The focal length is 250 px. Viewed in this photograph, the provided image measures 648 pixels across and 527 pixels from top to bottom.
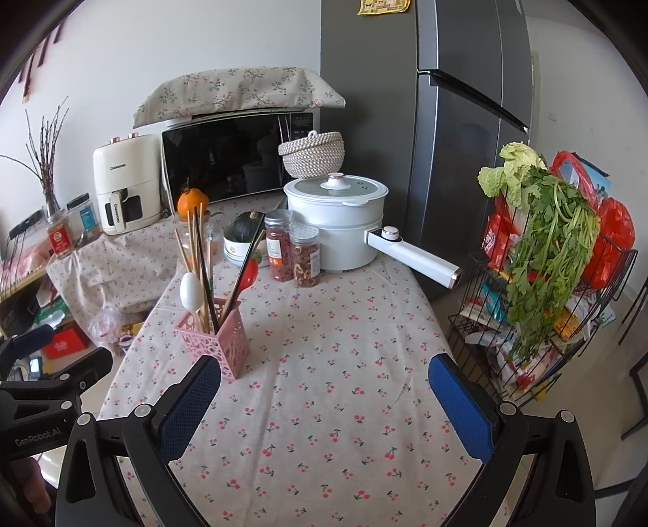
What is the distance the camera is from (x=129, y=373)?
0.320 metres

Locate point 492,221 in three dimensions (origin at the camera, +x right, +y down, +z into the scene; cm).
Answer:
(33.4, -12.8, 40.9)

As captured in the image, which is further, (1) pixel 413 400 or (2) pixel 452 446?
(1) pixel 413 400

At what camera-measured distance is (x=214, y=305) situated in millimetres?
323

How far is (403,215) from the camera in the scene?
706 millimetres

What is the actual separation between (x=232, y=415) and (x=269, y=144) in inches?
26.65

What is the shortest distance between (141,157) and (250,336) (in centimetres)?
62.3

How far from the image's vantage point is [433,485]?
0.202 m

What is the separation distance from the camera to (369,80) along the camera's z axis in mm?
595

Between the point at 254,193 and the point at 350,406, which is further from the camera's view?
the point at 254,193

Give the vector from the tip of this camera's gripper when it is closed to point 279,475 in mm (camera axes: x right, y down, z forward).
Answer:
(-57, 188, 100)

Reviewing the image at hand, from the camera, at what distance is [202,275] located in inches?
12.12

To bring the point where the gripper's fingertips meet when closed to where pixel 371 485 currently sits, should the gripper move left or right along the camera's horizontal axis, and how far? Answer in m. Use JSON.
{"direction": "right", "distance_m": 0.051}

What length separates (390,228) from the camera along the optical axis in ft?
1.578

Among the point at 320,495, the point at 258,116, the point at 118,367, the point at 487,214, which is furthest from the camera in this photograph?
the point at 487,214

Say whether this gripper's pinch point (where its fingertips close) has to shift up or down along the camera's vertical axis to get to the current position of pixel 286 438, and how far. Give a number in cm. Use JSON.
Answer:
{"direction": "down", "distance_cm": 15.8}

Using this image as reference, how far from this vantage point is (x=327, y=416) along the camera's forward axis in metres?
0.301

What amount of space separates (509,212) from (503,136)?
2.071 ft

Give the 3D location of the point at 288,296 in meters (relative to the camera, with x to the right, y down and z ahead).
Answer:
(-0.075, 0.023, 0.503)

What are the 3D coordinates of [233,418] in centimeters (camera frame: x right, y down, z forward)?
(-12.6, 18.1, 29.0)

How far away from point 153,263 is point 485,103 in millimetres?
1204

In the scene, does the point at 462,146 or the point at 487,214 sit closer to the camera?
the point at 462,146

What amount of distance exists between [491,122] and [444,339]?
769mm

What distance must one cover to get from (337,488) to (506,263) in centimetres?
45.1

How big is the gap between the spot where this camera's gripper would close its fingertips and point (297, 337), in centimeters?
29.9

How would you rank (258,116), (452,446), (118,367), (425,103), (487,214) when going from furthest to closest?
(487,214) → (118,367) → (258,116) → (425,103) → (452,446)

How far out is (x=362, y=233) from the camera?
1.663 ft
